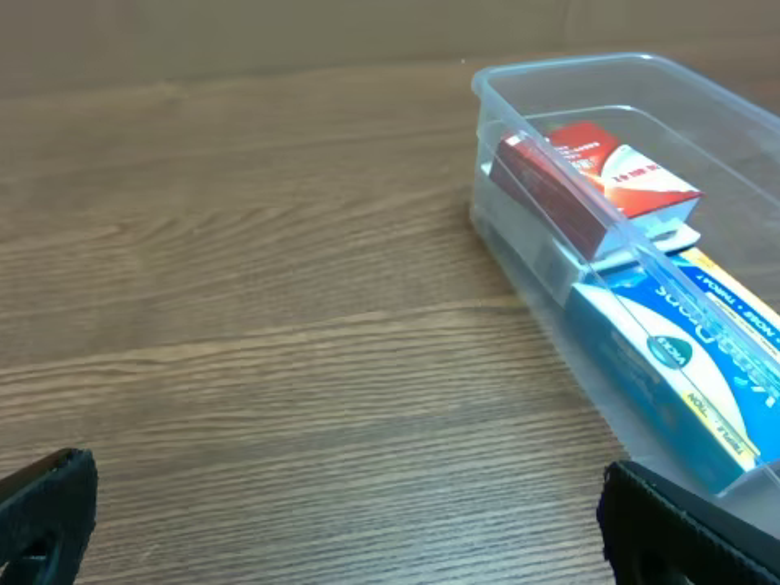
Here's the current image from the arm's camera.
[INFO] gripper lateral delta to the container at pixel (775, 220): Right by 23.1 cm.
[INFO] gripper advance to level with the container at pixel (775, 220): 20.0 cm.
